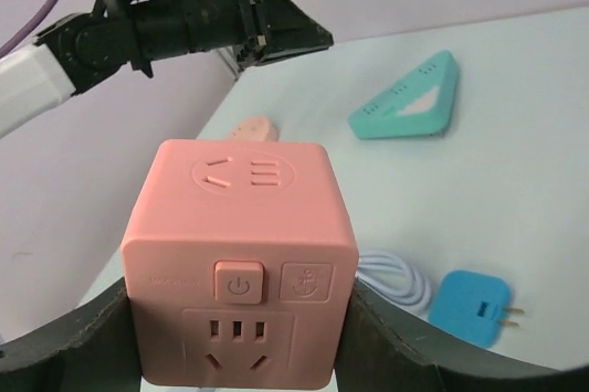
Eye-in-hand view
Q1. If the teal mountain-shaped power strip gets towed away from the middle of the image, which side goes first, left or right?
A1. Right.

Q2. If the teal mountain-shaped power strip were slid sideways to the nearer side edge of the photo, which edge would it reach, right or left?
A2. Right.

